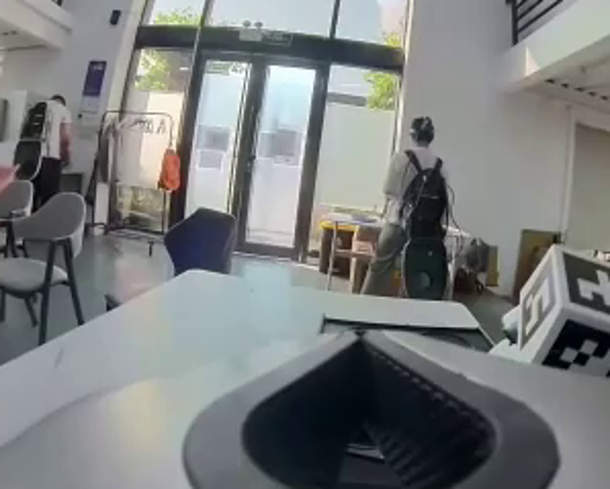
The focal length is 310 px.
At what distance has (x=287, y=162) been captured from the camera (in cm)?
360.1

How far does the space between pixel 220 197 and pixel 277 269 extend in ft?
3.685

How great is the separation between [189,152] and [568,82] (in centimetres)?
495.1

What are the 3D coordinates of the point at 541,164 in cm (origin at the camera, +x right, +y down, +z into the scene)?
(302.3, -93.5, 316.3)

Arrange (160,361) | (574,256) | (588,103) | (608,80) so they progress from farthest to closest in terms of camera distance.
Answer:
(588,103) > (608,80) > (160,361) > (574,256)

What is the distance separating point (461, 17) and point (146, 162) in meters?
4.344

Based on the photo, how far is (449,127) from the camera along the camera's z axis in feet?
10.365

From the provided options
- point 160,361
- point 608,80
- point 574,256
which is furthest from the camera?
point 608,80

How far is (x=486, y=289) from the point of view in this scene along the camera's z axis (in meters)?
3.461

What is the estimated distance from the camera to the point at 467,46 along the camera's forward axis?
9.553 feet

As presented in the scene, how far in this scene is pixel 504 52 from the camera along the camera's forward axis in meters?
2.799

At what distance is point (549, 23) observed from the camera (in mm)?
1889

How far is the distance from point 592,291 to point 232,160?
3.793m

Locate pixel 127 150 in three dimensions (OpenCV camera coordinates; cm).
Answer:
(-223.5, -108.0, 358.2)

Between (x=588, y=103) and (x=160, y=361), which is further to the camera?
(x=588, y=103)

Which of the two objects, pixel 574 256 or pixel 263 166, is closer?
pixel 574 256

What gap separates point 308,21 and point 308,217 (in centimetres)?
245.8

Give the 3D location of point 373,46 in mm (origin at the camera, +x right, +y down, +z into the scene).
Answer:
(773, -2397, 3181)

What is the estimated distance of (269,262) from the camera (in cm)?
372.8

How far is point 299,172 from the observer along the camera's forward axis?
361.4 cm

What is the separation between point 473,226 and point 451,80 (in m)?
1.808

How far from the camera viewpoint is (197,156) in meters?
3.665

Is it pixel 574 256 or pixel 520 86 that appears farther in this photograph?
pixel 520 86
